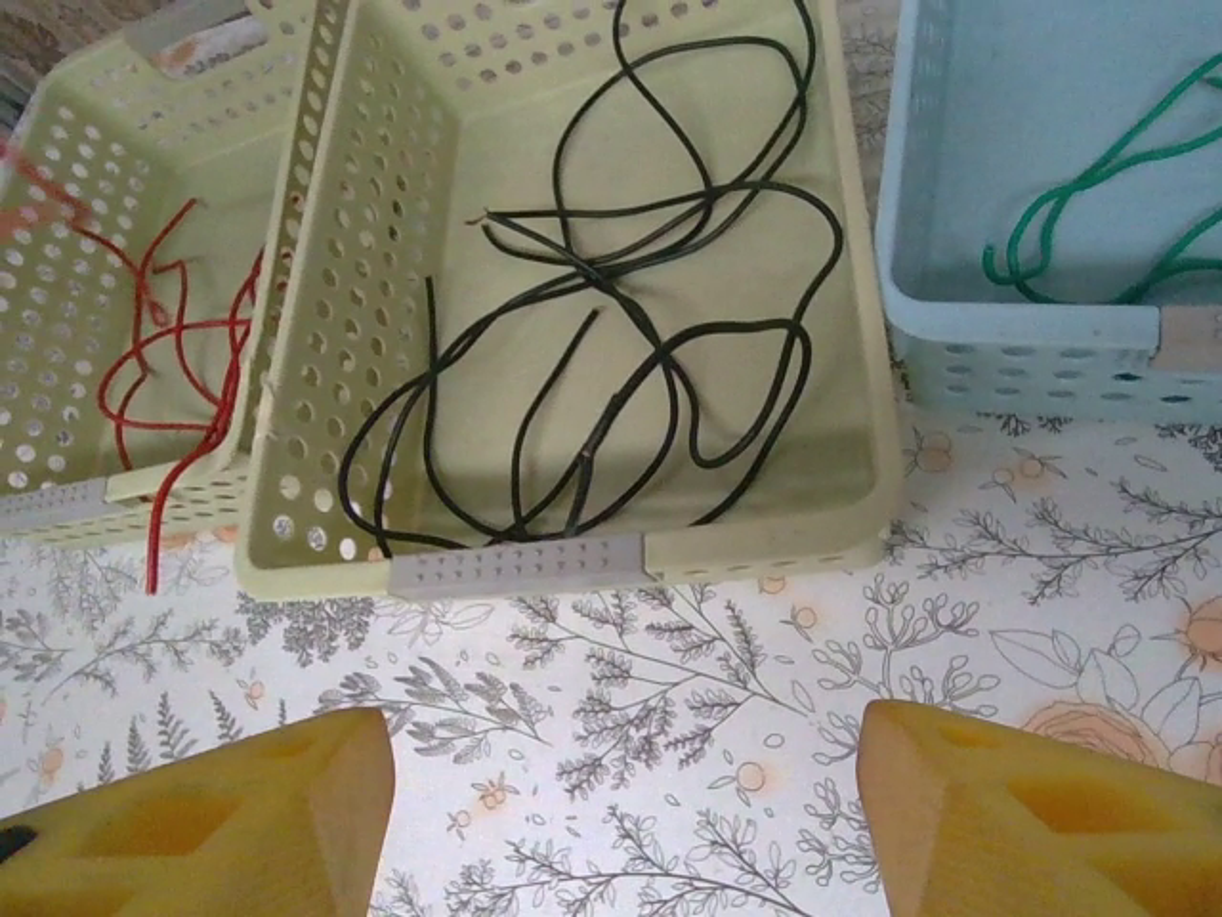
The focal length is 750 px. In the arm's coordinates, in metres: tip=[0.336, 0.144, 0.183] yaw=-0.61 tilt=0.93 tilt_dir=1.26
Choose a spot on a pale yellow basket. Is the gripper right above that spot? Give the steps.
Pale yellow basket: at (451, 100)
Spot straight below the gripper: (817, 773)
Error right in the image: about -0.141 m
Error up in the image: about 0.330 m
Image right, in the arm's axes = (cos(yaw), sin(yaw)) = (cos(-0.61), sin(-0.61)) = (0.820, -0.573)
Image up, in the arm's axes = (-sin(yaw), cos(yaw)) = (0.573, 0.820)
Move = error right * image right + error up * image up = -0.141 * (0.820, -0.573) + 0.330 * (0.573, 0.820) = (0.073, 0.351) m
Target = tip + move = (0.336, 0.144) + (0.073, 0.351) = (0.409, 0.495) m
Distance to move = sqrt(0.073^2 + 0.351^2) = 0.359 m
Lined up (within 0.02 m)? 0.359 >= 0.02, so no
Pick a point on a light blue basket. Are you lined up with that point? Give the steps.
Light blue basket: at (1016, 90)
Spot straight below the gripper: (817, 773)
Error right in the image: about 0.111 m
Error up in the image: about 0.242 m
Image right, in the arm's axes = (cos(yaw), sin(yaw)) = (cos(-0.61), sin(-0.61)) = (0.820, -0.573)
Image up, in the arm's axes = (-sin(yaw), cos(yaw)) = (0.573, 0.820)
Move = error right * image right + error up * image up = 0.111 * (0.820, -0.573) + 0.242 * (0.573, 0.820) = (0.230, 0.135) m
Target = tip + move = (0.336, 0.144) + (0.230, 0.135) = (0.566, 0.279) m
Distance to move = sqrt(0.230^2 + 0.135^2) = 0.267 m
Lined up (within 0.02 m)? 0.267 >= 0.02, so no
